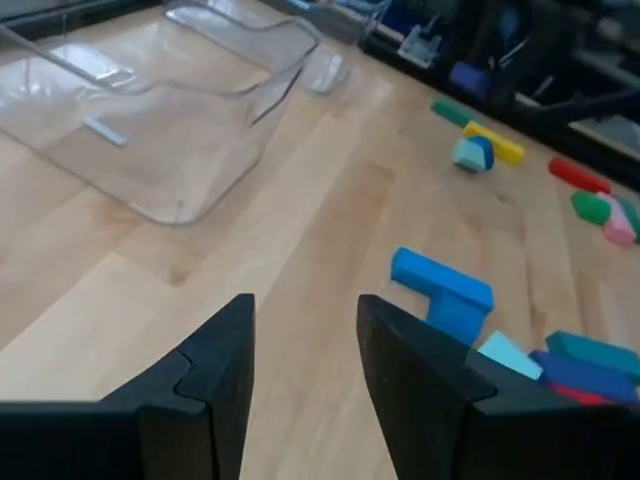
- If a wiper moved leftward across the whole photo, which would it pass later, the blue block at pixel (418, 272) or the teal block at pixel (578, 347)?
A. the teal block
B. the blue block
- B.
- Of the teal block at pixel (578, 347) or the blue block at pixel (418, 272), which would a right-moving sweep hit last?
A. the blue block
B. the teal block
- B.
